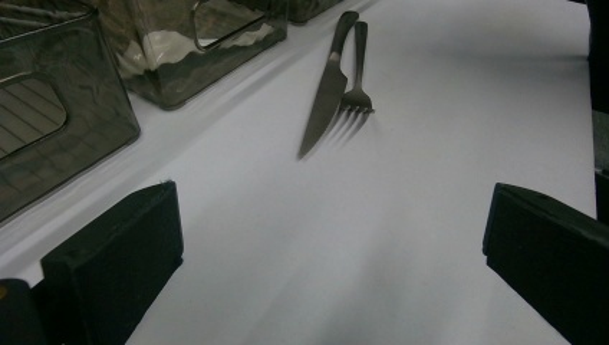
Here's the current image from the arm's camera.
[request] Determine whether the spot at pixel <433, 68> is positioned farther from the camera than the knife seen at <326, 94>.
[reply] yes
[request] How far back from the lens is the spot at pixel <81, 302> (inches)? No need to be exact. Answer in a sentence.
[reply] The spot at pixel <81, 302> lies at roughly 2 in from the camera.
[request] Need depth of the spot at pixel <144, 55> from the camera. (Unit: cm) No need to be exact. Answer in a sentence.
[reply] The spot at pixel <144, 55> sits 19 cm from the camera.
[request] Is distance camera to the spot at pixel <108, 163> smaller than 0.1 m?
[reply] no
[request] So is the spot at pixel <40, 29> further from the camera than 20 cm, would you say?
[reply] no
